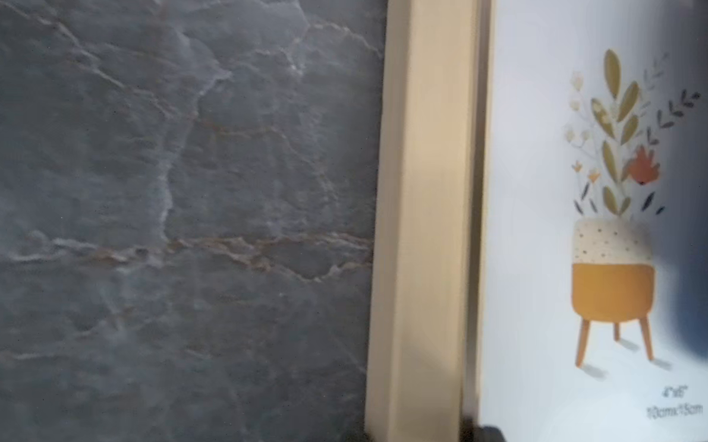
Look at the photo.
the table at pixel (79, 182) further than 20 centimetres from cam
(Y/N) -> N
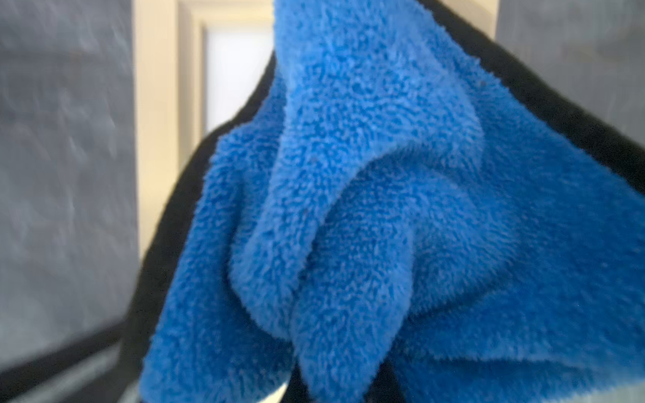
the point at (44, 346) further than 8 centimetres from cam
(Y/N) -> Y
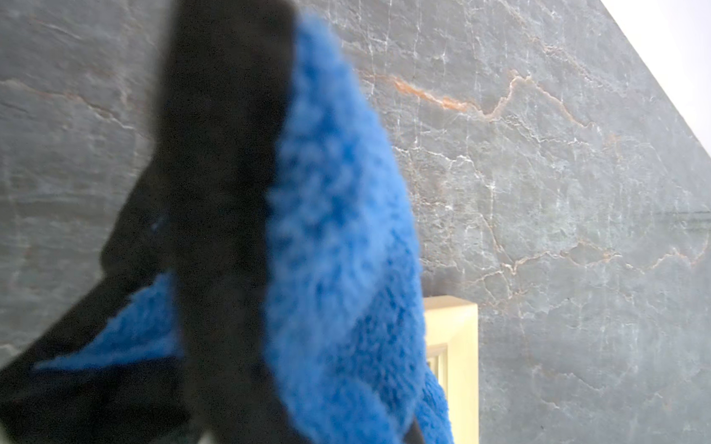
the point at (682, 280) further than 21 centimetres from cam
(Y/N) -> Y
